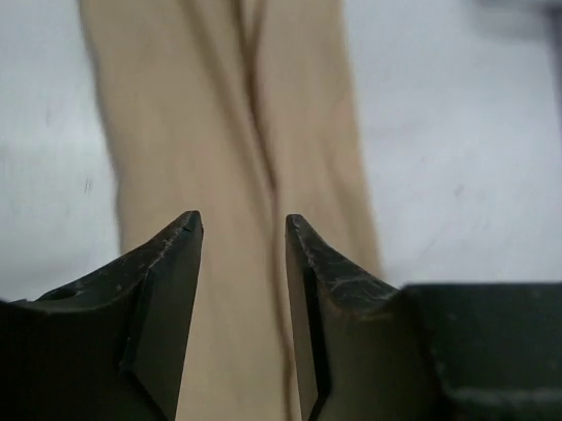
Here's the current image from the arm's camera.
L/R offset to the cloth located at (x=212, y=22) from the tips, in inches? Probably 1.0 in to the left.
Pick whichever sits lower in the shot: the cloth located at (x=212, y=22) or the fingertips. The fingertips are lower in the shot.
